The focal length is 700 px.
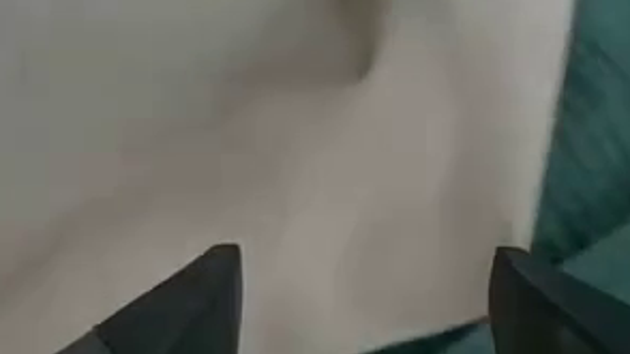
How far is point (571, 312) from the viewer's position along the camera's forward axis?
0.278 ft

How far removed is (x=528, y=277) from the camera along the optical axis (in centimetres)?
9.7

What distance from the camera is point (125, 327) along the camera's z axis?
3.05 inches

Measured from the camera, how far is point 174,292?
0.290 feet

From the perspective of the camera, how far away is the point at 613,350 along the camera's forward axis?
0.244ft

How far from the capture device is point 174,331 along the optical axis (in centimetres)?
7.7
